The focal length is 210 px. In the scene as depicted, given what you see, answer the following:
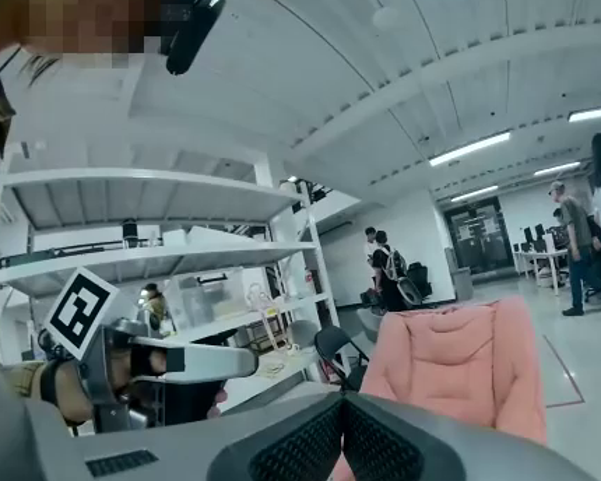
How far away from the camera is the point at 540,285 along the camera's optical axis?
248.8 cm

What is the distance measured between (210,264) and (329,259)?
4435mm

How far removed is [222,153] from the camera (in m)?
2.222

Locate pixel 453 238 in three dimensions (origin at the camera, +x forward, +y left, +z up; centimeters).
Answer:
(463.4, -393.4, 21.5)

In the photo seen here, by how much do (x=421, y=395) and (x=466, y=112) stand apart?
131.12 inches

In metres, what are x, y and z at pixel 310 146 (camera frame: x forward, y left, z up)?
(2.611, -0.100, 1.171)

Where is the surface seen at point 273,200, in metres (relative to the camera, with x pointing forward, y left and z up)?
(1.769, 0.223, 0.324)

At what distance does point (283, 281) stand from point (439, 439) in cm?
208.0

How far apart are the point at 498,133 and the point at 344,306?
16.106 ft

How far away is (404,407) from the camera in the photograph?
2.77 inches

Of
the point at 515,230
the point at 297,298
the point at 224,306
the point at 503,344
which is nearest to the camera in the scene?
the point at 503,344

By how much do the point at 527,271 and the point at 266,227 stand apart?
6.009m

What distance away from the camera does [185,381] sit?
14.1 centimetres

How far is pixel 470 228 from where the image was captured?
4.373m

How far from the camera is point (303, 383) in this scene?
179.3cm

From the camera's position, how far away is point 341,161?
3.282 metres

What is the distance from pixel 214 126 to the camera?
209.2 centimetres

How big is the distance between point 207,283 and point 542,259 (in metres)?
5.593

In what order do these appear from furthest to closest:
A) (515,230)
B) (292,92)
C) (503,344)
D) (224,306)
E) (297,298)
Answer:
(515,230), (292,92), (297,298), (224,306), (503,344)

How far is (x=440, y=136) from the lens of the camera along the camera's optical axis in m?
2.726

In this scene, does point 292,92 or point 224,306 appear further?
point 292,92

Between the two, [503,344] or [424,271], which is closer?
[503,344]

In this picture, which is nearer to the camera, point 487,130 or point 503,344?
point 503,344
